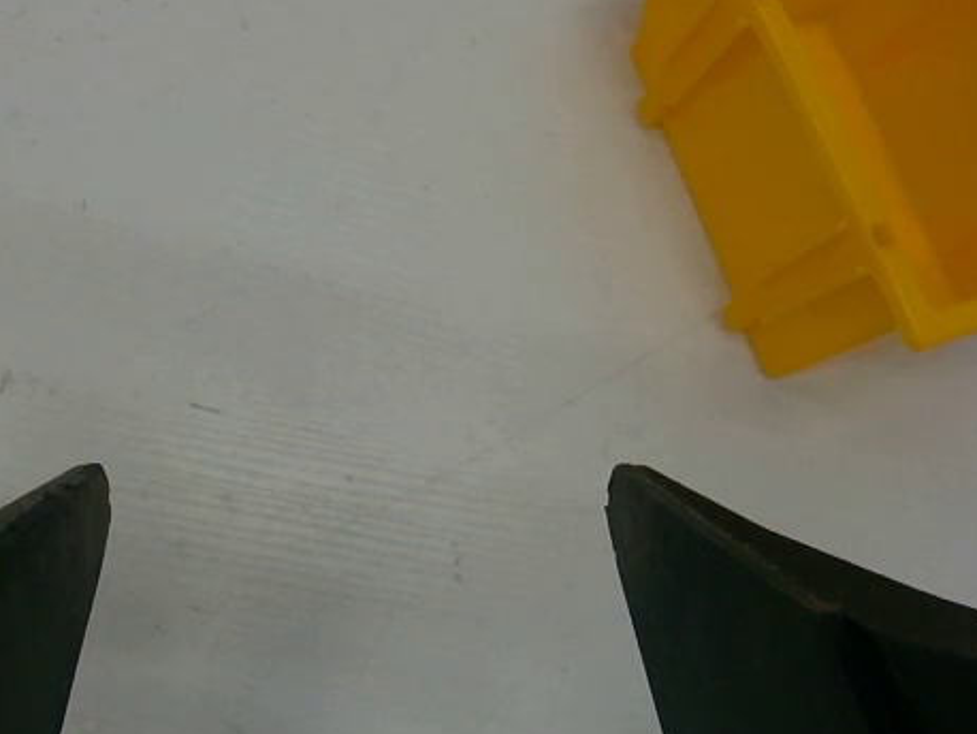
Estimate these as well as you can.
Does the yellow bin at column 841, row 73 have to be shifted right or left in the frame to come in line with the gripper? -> left
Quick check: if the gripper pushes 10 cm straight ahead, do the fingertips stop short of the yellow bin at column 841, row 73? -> yes
